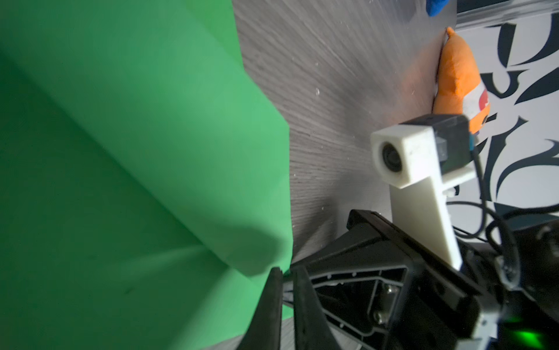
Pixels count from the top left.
Query: In this photo, does pixel x=355, y=34 lie less than 32 centimetres from the point the shot was taken from? (yes/no)
Result: yes
Query: Is pixel x=277, y=52 nearer to the camera than pixel x=331, y=115, or the other way round?
Result: pixel x=277, y=52
Query: For this image, determine the depth of pixel x=417, y=192. No need to be exact. Spell it out.
Result: twelve centimetres
Query: How far is pixel x=277, y=52 from pixel x=355, y=34? No need to be exact. Spell it out.
Result: nine centimetres
Query: How far away does pixel x=315, y=190 sit from the point where this was shot? No need to be exact. Spell it out.
Result: fifteen centimetres
Query: Compare the depth of pixel x=380, y=162 and pixel x=400, y=40; which is closer to the camera?
Result: pixel x=380, y=162
Query: How far is pixel x=417, y=192 located from pixel x=400, y=40? No need to be exact. Spell it out.
Result: nineteen centimetres
